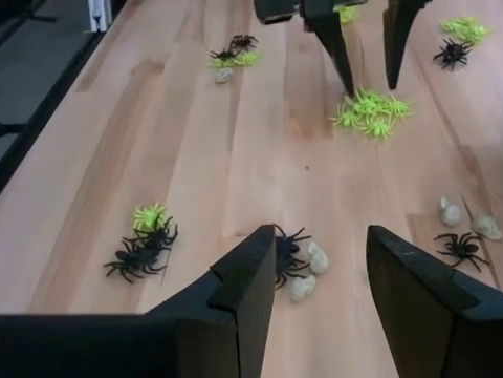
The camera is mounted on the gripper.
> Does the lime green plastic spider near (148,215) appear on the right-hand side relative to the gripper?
no
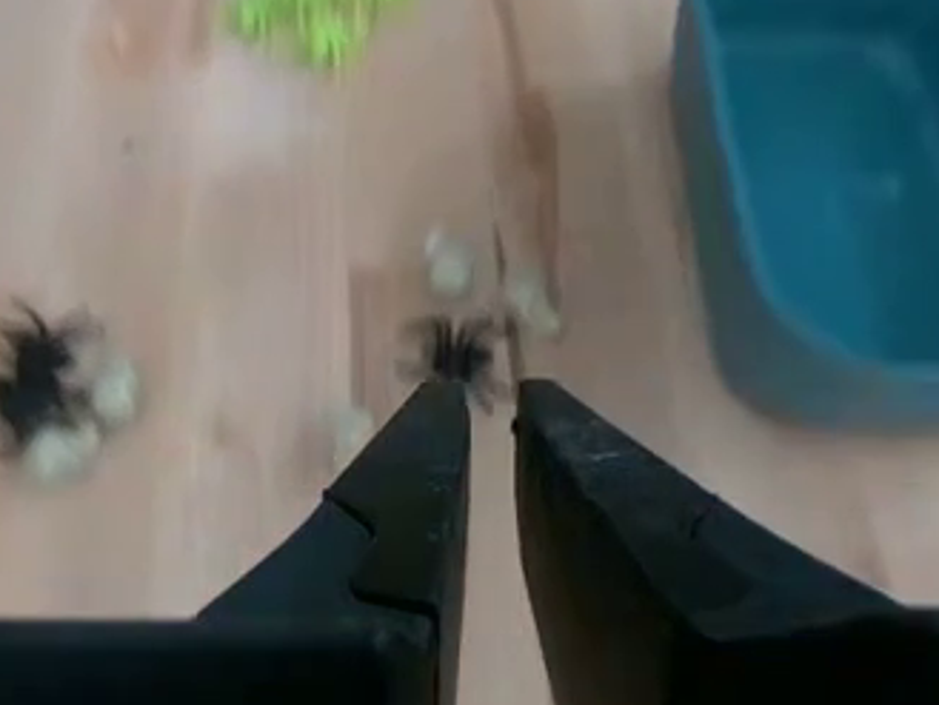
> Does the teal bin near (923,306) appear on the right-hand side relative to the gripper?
yes
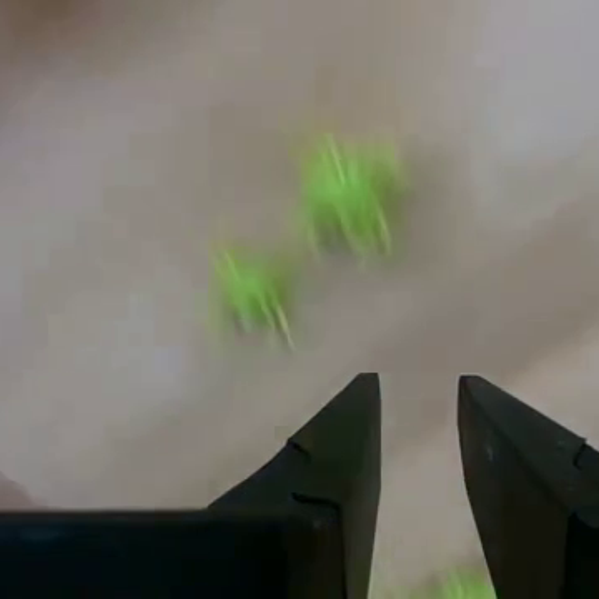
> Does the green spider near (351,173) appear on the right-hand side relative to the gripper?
no
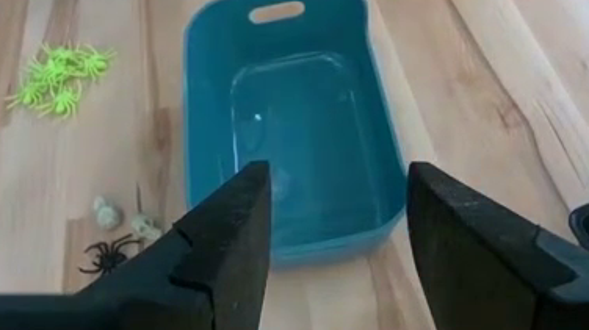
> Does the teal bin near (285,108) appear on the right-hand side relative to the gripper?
no
